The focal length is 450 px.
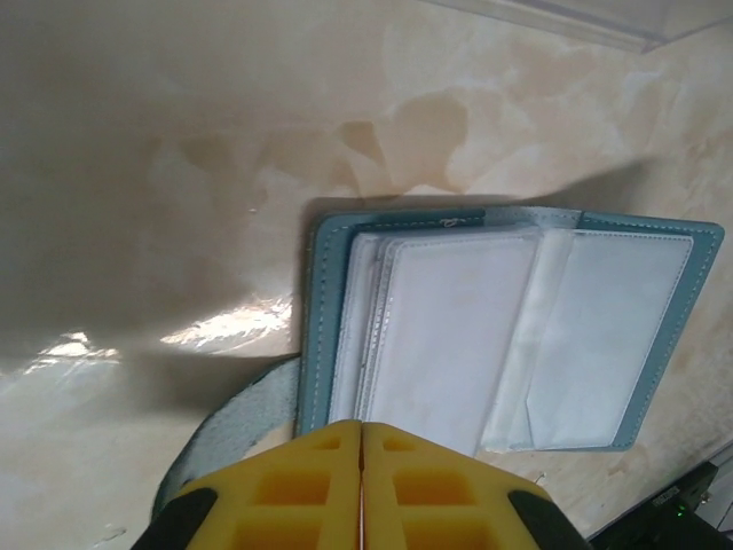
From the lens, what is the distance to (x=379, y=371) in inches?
5.00

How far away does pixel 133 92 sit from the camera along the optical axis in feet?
0.270

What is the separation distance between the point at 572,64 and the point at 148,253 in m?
0.132

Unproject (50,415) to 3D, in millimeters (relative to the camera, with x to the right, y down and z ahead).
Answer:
(-68, 30, 98)

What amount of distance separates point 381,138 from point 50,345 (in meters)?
0.087

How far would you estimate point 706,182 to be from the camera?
21.2cm

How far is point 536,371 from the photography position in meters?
0.171

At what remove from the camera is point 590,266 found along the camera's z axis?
0.156 metres

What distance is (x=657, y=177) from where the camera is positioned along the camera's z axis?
0.614ft

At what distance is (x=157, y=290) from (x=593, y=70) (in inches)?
5.68

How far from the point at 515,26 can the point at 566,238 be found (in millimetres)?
68

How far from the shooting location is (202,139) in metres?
0.092

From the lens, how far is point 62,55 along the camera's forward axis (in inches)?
2.96

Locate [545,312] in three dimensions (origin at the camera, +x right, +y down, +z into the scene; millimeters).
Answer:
(67, 12, 162)

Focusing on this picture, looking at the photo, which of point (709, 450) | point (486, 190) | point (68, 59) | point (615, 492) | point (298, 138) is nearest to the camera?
point (68, 59)

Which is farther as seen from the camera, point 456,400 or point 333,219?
point 456,400

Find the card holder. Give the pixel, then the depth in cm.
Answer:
[504,332], 15.0 cm

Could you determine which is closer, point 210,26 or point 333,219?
point 210,26
